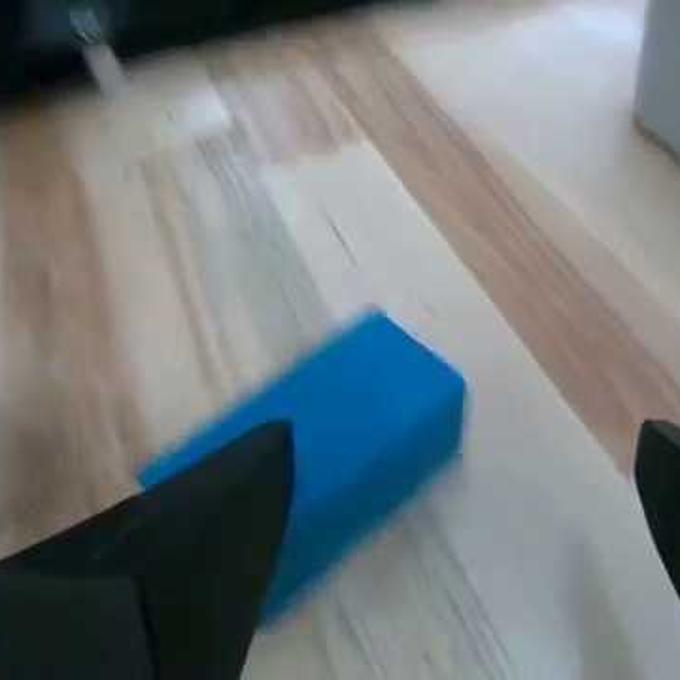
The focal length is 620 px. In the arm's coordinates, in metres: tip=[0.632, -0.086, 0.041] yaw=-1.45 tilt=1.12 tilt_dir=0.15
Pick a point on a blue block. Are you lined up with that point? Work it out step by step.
Blue block: at (346, 444)
Going straight down, the gripper lands at: (469, 535)
Error right in the image ~ -0.022 m
Error up in the image ~ 0.002 m
Image right, in the arm's axes = (cos(yaw), sin(yaw)) = (cos(-1.45), sin(-1.45)) = (0.121, -0.993)
Image up, in the arm's axes = (-sin(yaw), cos(yaw)) = (0.993, 0.121)
Move = error right * image right + error up * image up = -0.022 * (0.121, -0.993) + 0.002 * (0.993, 0.121) = (-0.001, 0.022) m
Goal = tip + move = (0.632, -0.086) + (-0.001, 0.022) = (0.631, -0.064) m
Length of the move = sqrt((-0.001)**2 + 0.022**2) = 0.022 m
Lined up (within 0.02 m)? 0.022 >= 0.02, so no
